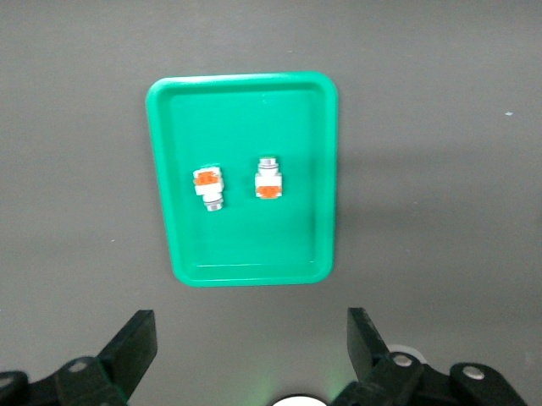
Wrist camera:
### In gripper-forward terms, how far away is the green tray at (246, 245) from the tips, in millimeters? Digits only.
393

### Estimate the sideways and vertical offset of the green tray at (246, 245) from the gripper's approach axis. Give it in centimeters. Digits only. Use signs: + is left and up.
(+3.7, -3.9)

